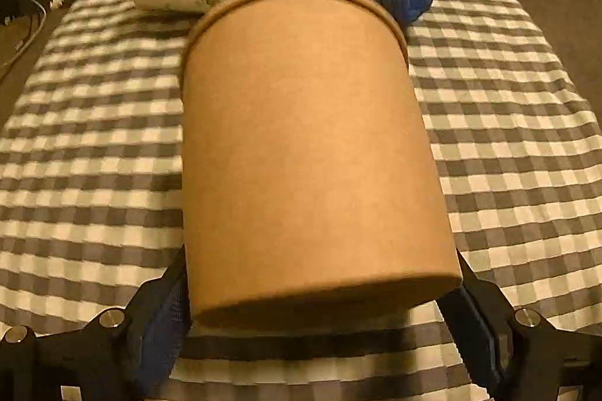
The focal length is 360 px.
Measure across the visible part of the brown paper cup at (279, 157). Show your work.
Real span ≈ 6.3 cm
Edge pixels: (183, 174), (426, 133)
Span in pixels = √((426 − 183)² + (174 − 133)²) = 246 px
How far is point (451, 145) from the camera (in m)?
0.17
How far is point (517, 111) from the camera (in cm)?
18.7
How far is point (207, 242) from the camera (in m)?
0.07
